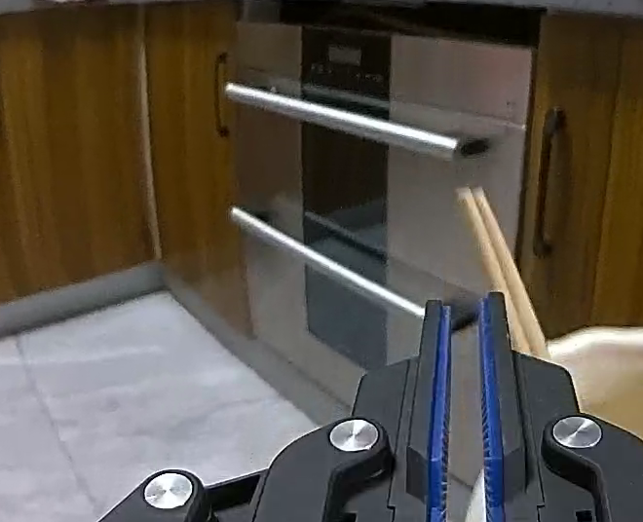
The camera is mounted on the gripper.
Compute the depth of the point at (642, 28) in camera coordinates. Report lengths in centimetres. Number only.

43

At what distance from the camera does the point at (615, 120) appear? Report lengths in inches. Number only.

19

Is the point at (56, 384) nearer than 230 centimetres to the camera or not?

yes

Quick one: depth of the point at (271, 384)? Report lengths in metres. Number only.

1.23

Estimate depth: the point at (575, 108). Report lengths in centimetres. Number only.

51

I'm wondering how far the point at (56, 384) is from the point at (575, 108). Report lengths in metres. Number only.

1.18

